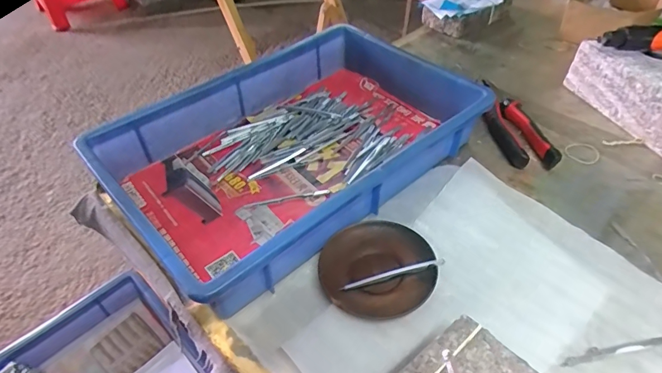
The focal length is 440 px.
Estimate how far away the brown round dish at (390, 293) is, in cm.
43.5
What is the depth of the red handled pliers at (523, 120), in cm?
60.9
